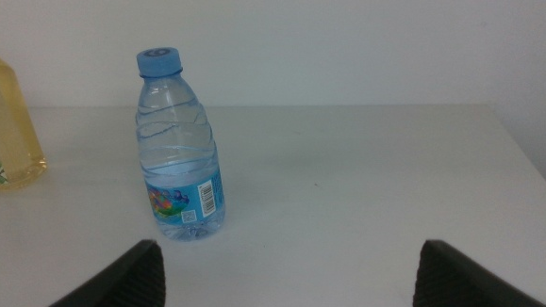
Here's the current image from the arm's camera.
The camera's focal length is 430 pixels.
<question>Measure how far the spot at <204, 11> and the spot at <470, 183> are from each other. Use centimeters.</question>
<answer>40.3</answer>
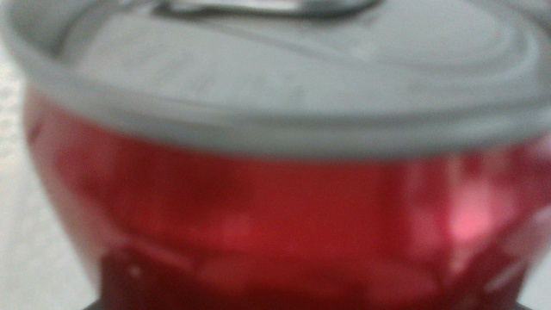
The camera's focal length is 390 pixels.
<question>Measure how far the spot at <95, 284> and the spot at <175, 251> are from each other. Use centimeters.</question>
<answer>16.3</answer>
